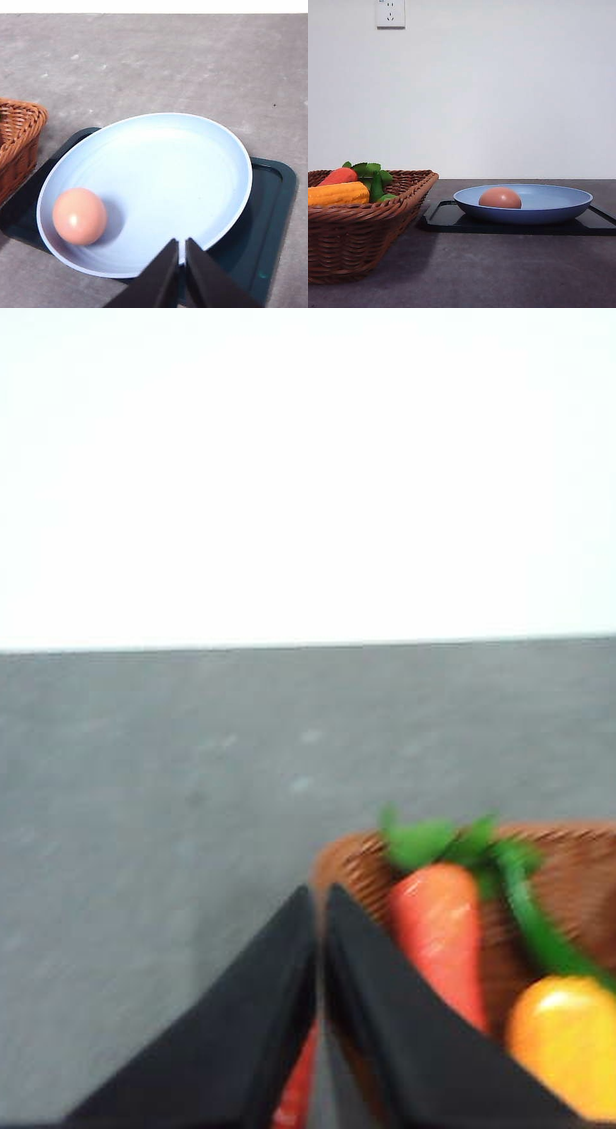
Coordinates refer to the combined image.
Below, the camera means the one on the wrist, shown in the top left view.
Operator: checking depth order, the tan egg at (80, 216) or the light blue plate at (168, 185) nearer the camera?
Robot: tan egg
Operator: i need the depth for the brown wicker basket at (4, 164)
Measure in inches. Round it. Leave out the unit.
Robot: 12
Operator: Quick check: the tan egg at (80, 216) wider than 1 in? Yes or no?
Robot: Yes
